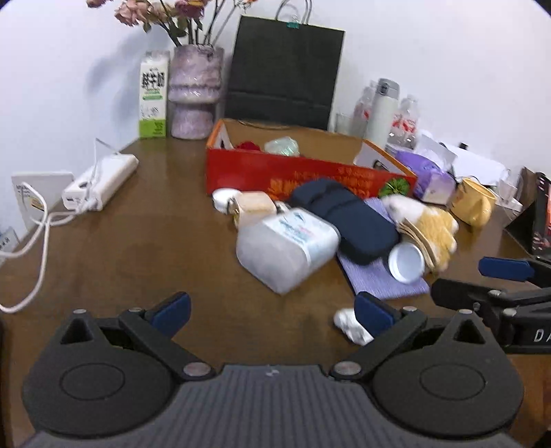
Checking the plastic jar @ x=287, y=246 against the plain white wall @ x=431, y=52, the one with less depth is the plastic jar.
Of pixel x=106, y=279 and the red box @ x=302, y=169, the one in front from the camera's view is pixel x=106, y=279.
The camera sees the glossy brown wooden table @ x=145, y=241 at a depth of 0.25m.
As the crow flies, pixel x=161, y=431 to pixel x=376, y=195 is 0.40m.
